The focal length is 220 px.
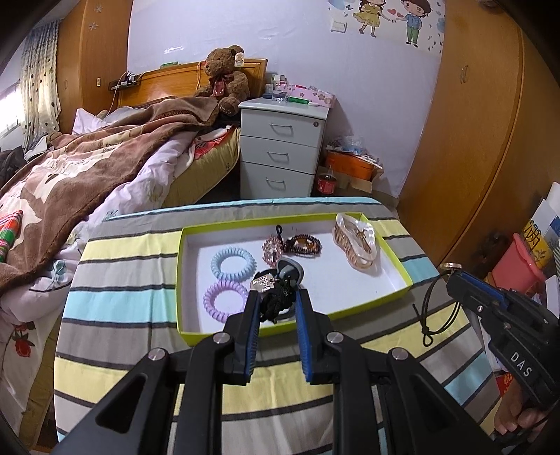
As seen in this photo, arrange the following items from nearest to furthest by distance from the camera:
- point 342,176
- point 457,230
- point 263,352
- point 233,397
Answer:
1. point 233,397
2. point 263,352
3. point 457,230
4. point 342,176

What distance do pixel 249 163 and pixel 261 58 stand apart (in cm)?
76.9

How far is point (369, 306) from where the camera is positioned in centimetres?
22.4

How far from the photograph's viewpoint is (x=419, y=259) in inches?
12.42

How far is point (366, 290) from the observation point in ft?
0.859

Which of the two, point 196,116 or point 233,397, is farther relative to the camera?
point 196,116

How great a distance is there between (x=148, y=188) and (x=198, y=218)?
12.46 inches

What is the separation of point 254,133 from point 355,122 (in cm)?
68.5

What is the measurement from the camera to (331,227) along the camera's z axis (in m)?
0.332

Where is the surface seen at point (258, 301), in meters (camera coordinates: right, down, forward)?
(-0.009, 0.031, 0.106)

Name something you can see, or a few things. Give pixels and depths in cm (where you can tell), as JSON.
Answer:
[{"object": "coiled hair ties", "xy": [233, 264]}, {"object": "clear clip", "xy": [356, 241]}, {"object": "black-corded keychain", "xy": [271, 285], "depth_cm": 11.8}, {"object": "paper-looking tray", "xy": [395, 261], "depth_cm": 26.7}]

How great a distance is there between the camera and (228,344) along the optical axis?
0.073m

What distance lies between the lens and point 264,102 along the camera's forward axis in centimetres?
89.8

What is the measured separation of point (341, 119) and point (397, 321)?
129.2cm

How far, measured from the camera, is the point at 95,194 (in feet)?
1.416

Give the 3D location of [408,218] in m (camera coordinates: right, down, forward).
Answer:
(0.800, -0.137, 1.135)

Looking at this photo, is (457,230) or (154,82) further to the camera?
(154,82)

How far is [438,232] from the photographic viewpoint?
742 mm
